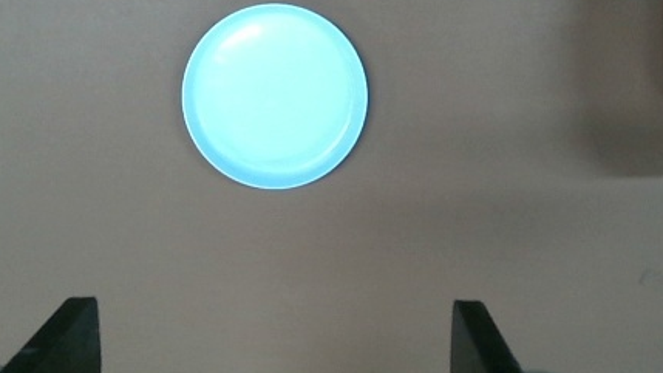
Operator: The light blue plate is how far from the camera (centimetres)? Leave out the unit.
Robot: 61.5
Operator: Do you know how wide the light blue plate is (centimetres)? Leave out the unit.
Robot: 18.6
